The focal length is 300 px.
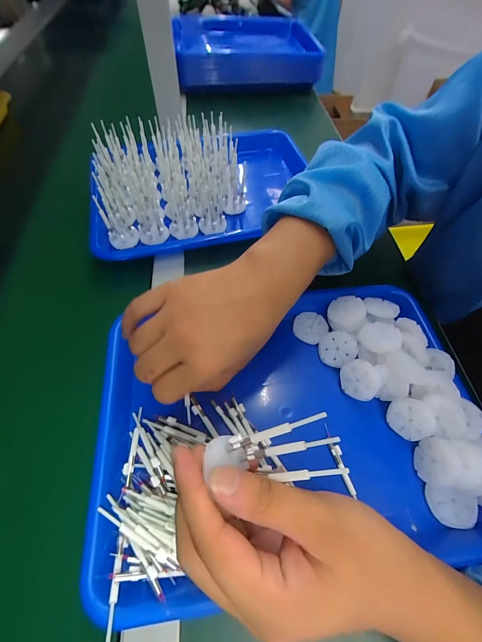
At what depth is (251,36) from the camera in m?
0.729

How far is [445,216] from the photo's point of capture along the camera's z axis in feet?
0.993

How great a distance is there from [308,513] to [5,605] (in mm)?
666

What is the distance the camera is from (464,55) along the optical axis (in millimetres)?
1851

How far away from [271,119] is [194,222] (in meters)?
0.472

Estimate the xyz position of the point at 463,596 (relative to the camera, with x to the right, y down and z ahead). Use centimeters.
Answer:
(12.3, 15.2, 16.4)

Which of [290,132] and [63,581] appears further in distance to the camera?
[290,132]

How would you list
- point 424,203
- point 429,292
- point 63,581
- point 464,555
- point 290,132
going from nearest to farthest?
point 464,555 < point 424,203 < point 429,292 < point 63,581 < point 290,132

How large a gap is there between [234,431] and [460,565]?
0.614 feet

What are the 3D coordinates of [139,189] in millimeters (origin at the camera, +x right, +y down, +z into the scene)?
(-145, -188, 421)

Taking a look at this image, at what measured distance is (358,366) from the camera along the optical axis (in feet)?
0.922

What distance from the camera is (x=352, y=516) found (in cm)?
15.9

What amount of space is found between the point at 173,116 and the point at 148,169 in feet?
1.206

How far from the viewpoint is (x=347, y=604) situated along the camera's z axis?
5.43 inches

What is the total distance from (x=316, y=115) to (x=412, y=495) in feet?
2.646

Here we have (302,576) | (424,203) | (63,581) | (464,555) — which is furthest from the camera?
(63,581)

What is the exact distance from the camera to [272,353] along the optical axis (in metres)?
0.314

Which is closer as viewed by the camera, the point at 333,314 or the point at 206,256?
the point at 333,314

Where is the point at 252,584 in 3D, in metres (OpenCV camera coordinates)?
(0.005, 0.121, 0.136)

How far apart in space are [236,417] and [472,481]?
19.0 centimetres

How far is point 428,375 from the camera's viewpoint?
0.268m

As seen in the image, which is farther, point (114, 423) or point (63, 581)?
point (63, 581)

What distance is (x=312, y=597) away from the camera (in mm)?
134
